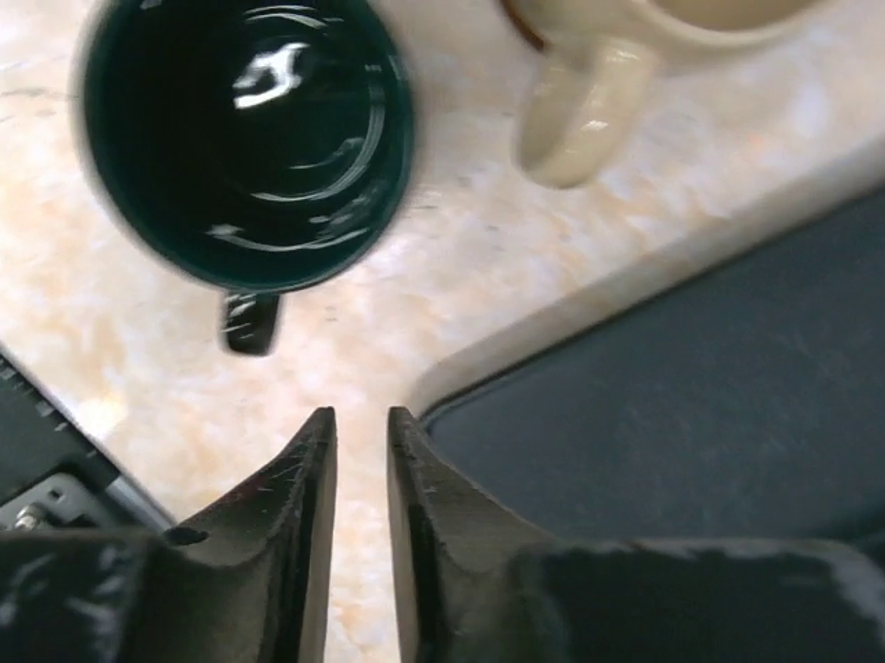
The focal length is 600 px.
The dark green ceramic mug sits 139 millimetres from the gripper's fingertips.
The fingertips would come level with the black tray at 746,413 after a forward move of 85 millimetres.
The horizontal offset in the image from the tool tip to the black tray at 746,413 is 194 millimetres right.
